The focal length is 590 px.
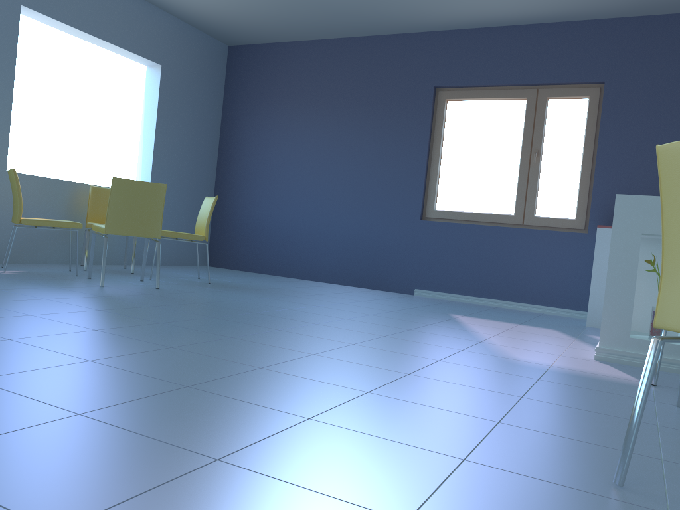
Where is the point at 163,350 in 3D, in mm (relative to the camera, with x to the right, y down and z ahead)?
(-617, 332, 2054)

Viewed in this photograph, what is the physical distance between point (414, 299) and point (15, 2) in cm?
392

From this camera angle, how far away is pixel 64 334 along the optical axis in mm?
2152

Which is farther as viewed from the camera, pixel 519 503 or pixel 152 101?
pixel 152 101

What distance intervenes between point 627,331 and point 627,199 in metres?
0.62

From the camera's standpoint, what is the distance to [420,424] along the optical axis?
4.92ft

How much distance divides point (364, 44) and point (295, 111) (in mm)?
992

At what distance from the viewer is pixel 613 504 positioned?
43.8 inches

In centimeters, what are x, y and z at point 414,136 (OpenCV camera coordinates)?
(71, -113, 562)

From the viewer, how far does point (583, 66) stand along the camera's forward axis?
4951 mm

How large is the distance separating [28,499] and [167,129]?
17.9 ft

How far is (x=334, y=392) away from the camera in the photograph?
1.72 m

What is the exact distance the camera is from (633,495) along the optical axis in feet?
3.83

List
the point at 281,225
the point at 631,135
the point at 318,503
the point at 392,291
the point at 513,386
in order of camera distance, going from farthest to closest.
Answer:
the point at 281,225 > the point at 392,291 > the point at 631,135 > the point at 513,386 > the point at 318,503

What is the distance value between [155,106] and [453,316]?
365 centimetres

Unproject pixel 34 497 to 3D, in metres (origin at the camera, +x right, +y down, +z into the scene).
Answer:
(-0.47, 0.37, 0.91)

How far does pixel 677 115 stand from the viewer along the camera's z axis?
4.63m

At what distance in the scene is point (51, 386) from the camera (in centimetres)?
150

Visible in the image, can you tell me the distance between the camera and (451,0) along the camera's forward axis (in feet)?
15.9

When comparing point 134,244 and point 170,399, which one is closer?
point 170,399

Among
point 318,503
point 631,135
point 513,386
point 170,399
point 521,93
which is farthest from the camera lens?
point 521,93

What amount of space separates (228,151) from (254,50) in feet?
3.77

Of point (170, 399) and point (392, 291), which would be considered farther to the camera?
point (392, 291)
